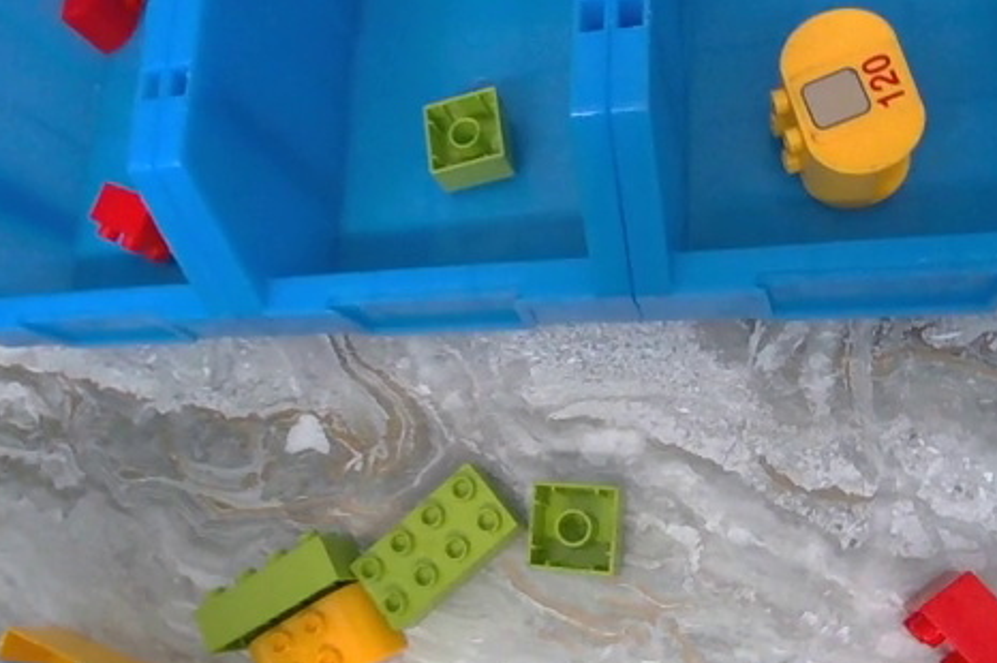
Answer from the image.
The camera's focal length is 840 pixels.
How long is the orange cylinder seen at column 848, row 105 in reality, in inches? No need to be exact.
3 inches
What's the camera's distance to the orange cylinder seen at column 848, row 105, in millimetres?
284 millimetres
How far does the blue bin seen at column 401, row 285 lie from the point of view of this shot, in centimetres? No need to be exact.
30 centimetres
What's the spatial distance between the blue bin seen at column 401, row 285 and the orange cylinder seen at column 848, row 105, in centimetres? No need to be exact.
17 centimetres
